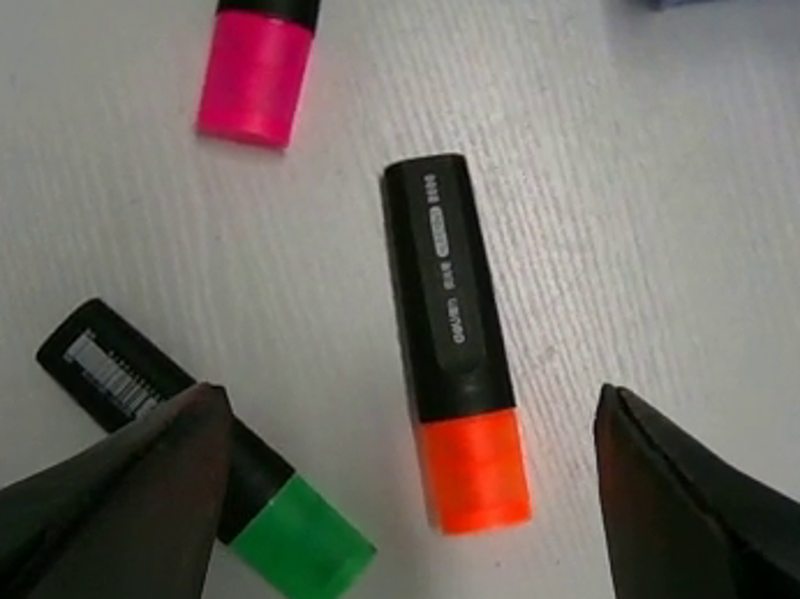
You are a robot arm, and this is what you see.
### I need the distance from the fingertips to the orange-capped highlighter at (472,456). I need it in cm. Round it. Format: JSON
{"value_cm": 10}

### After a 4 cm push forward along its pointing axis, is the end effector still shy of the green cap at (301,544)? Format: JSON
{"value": false}

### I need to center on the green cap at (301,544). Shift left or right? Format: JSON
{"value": "left"}

